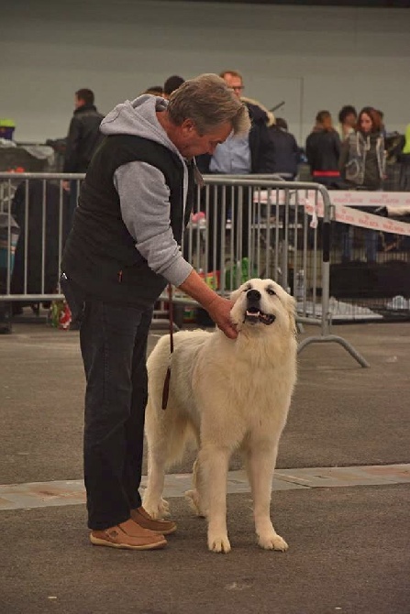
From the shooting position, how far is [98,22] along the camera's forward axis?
27578 millimetres

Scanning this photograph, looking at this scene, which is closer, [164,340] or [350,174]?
[164,340]

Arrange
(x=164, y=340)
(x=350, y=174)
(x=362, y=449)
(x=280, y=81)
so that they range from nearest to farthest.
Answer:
(x=164, y=340), (x=362, y=449), (x=350, y=174), (x=280, y=81)

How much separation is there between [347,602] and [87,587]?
881 mm

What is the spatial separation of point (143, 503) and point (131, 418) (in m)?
0.50

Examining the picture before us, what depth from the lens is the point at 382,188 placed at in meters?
19.2

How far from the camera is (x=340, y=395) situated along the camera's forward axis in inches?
367

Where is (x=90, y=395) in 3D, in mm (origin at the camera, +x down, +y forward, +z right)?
(336, 5242, -436)

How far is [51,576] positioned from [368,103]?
25.2m

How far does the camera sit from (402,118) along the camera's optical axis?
2950 cm

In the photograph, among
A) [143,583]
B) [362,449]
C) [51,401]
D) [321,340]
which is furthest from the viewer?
[321,340]

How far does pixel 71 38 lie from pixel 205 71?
2854 mm

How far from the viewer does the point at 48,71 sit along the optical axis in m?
27.5

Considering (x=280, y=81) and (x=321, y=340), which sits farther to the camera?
(x=280, y=81)

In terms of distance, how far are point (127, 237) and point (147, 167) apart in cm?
30

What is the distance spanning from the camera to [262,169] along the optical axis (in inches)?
560

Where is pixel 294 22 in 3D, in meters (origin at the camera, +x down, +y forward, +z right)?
(-5.93, 28.73, 1.87)

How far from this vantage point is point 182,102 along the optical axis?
200 inches

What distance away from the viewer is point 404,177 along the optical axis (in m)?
20.5

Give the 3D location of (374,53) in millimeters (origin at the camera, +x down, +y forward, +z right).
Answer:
(-5353, 29125, 3582)

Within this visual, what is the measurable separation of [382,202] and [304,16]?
567 inches

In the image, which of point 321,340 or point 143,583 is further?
point 321,340

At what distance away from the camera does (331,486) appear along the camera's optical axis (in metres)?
6.51
